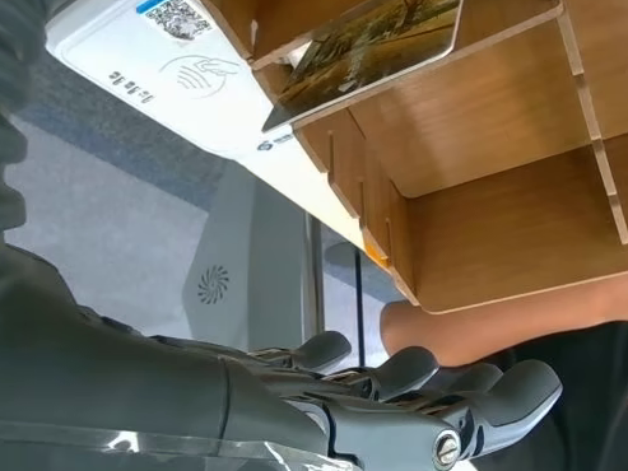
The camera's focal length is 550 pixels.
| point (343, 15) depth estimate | 15cm |
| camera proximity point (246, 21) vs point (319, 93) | point (319, 93) |
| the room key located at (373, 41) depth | 12cm |
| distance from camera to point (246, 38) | 16cm |
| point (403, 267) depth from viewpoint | 22cm |
